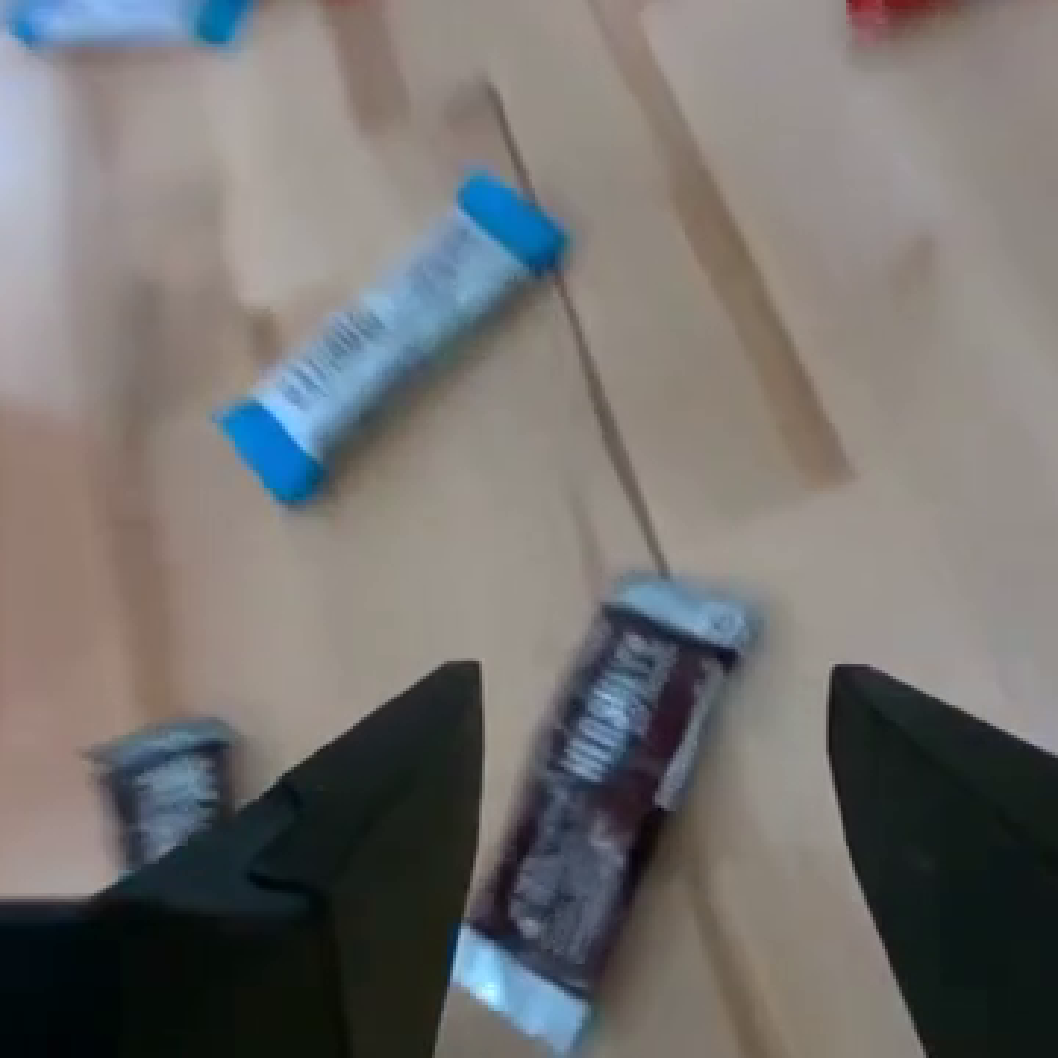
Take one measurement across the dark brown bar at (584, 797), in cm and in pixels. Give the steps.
True size ≈ 2.8 cm
Endpoints: (529, 774), (659, 830)
Size in pixels = sqrt((659 - 529)^2 + (830 - 774)^2) = 142 px
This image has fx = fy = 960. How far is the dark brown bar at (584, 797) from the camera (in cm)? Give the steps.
Depth = focal length * true size / size in pixels = 960 * 2.8 / 142 = 18.9 cm
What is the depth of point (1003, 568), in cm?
18.5
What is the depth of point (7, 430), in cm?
27.7
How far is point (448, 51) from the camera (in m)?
0.282
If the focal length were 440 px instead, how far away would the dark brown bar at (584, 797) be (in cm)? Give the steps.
Depth = focal length * true size / size in pixels = 440 * 2.8 / 142 = 8.7 cm
